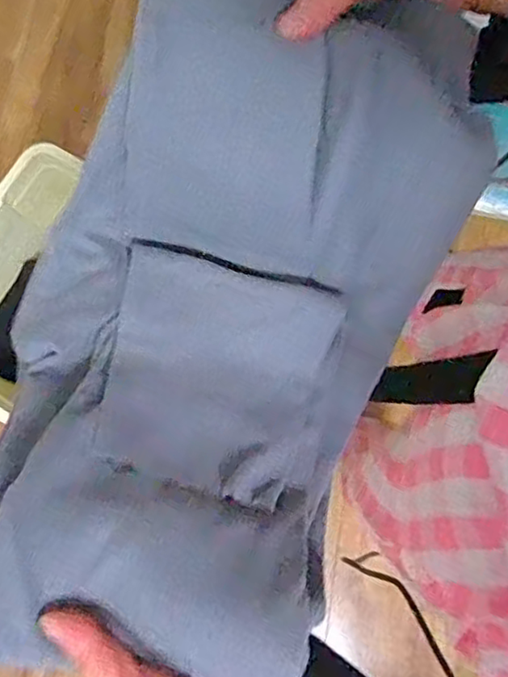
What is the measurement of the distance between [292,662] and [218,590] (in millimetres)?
48

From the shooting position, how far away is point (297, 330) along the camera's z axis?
1.339 feet

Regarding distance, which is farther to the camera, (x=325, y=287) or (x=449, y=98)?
(x=325, y=287)

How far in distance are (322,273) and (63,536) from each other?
0.697 feet

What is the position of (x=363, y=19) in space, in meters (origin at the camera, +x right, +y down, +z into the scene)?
(0.056, -0.165, 0.324)

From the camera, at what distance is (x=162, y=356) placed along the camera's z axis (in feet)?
1.297

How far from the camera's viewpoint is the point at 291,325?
40.8cm

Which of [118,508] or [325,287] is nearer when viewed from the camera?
[118,508]

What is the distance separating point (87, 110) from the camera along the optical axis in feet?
4.797

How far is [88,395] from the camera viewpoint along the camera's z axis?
0.375 meters

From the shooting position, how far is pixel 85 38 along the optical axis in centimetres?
142.9

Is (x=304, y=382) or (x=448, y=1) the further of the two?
(x=304, y=382)

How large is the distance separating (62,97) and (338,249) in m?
1.286

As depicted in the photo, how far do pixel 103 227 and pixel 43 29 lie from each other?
1.259 m

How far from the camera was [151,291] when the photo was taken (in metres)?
0.400

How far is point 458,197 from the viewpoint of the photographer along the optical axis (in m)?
0.369

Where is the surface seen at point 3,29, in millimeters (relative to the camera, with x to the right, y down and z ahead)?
(-572, -708, 1404)

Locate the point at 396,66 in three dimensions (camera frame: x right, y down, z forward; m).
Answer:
(0.074, -0.142, 0.330)

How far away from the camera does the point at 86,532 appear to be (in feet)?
1.087

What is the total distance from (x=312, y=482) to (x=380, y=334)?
0.099 metres

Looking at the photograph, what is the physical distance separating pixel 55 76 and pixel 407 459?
1.311 metres
